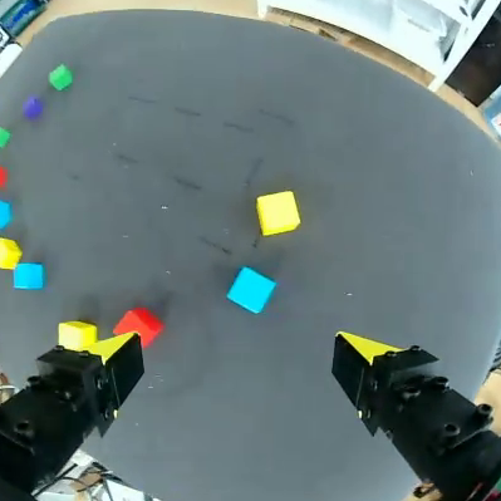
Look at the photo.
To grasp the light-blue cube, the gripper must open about 34mm.
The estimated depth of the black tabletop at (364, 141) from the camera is 270mm.
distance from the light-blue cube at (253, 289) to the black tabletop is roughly 211mm
